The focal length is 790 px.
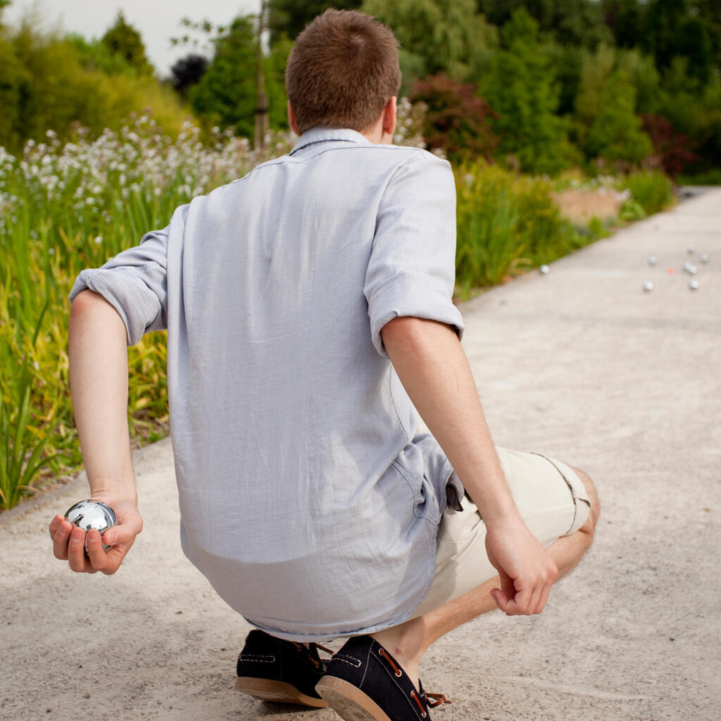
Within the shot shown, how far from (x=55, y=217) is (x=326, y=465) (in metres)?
4.22

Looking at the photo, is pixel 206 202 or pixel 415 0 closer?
pixel 206 202

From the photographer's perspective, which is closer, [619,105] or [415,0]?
[619,105]

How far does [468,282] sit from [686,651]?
4939 millimetres

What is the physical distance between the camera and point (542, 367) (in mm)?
4871

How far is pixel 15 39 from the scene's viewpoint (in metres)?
14.5

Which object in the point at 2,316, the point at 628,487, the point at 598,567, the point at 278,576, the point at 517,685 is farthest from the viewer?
the point at 2,316

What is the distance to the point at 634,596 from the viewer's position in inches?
94.5

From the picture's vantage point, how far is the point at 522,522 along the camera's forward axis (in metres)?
1.33

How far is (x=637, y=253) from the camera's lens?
30.5 ft

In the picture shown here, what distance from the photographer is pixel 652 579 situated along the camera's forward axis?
2490 millimetres

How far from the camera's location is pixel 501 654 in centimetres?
214

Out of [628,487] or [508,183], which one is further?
[508,183]

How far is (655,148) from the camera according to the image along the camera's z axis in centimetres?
2303

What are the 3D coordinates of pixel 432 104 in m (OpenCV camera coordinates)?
(1.14, -4.05, 12.57)

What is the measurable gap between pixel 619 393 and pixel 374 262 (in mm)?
3333

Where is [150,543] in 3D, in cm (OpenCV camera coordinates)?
(-74, 64, 279)

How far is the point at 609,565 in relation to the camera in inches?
102

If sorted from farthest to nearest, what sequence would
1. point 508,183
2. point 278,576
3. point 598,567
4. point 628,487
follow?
1. point 508,183
2. point 628,487
3. point 598,567
4. point 278,576

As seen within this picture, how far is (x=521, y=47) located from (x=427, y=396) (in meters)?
18.8

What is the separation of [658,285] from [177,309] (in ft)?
21.9

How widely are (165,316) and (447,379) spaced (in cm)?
62

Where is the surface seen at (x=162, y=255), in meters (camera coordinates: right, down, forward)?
(-0.39, -0.21, 1.55)
